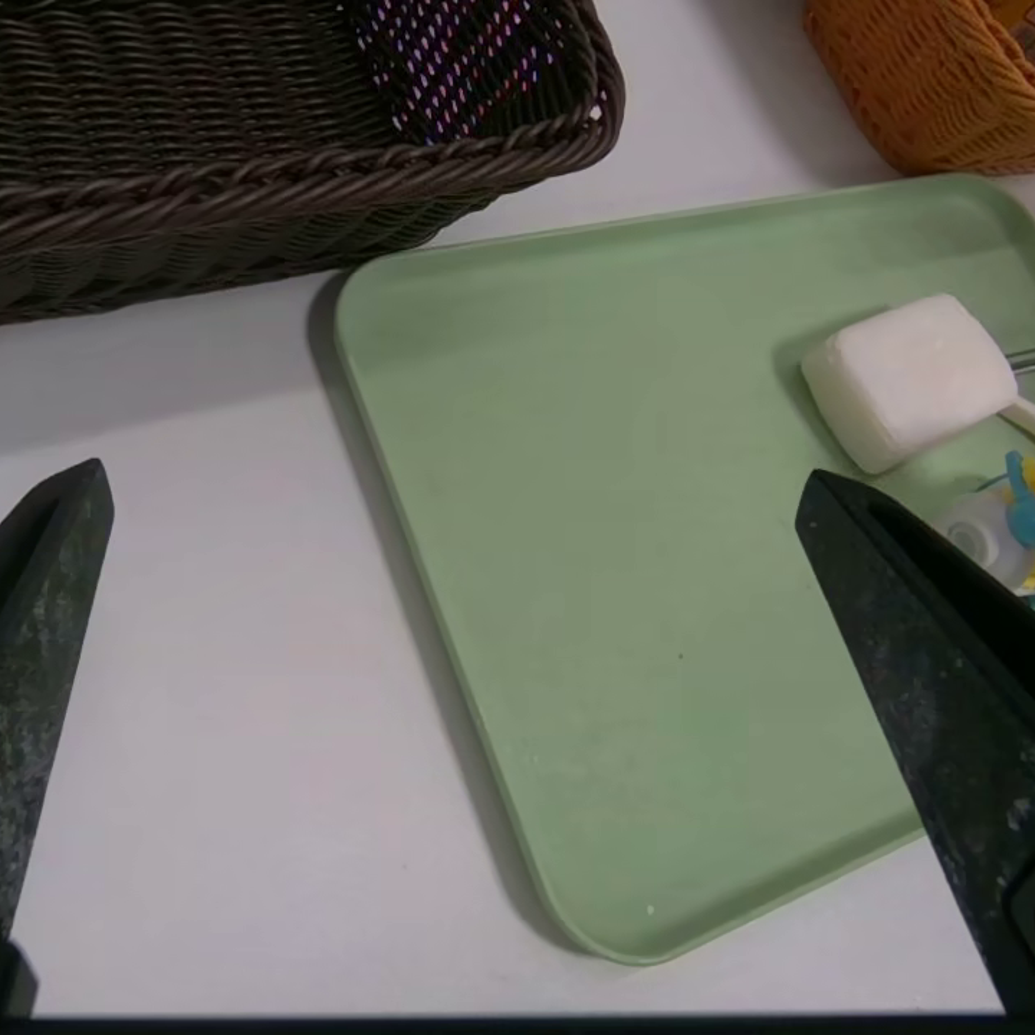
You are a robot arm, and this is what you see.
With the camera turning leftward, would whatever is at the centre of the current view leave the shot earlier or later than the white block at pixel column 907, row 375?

later

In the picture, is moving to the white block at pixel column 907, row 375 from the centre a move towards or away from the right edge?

towards

